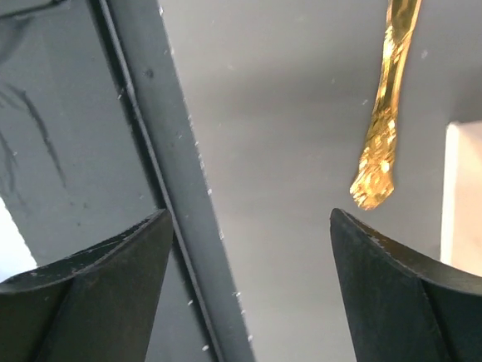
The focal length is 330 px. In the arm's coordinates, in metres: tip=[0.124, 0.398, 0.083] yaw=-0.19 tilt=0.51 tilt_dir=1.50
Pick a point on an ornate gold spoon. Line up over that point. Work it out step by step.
Ornate gold spoon: pixel (371, 186)
Going straight down, the gripper lands at: (259, 163)
Offset right in the image ~ 0.075 m
Offset up in the image ~ -0.012 m
Image right, in the arm's axes = (cos(yaw), sin(yaw)) = (cos(-0.19), sin(-0.19)) = (0.982, -0.189)
Image up, in the arm's axes = (-sin(yaw), cos(yaw)) = (0.189, 0.982)
Move = offset right * image right + offset up * image up = 0.075 * (0.982, -0.189) + (-0.012) * (0.189, 0.982) = (0.071, -0.026) m
Target = tip + move = (0.124, 0.398) + (0.071, -0.026) = (0.195, 0.372) m
Length of the move = sqrt(0.071**2 + (-0.026)**2) = 0.076 m
Lined up to begin with (within 0.02 m)? 0.076 >= 0.02, so no
